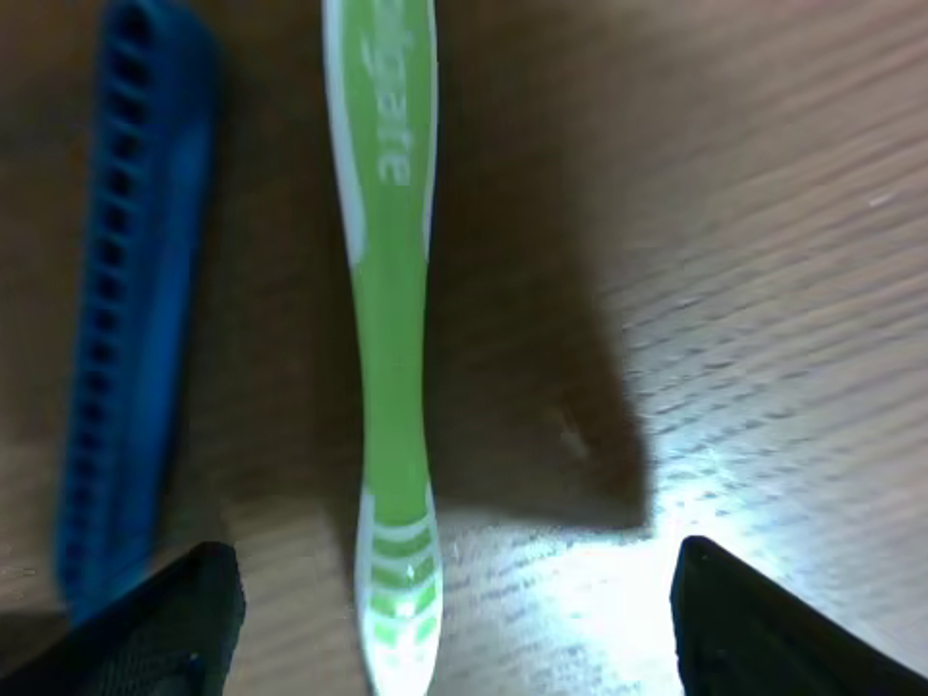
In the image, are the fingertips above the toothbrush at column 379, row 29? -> no
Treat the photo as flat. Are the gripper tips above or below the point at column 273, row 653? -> above
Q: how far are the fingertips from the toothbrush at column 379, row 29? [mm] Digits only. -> 74
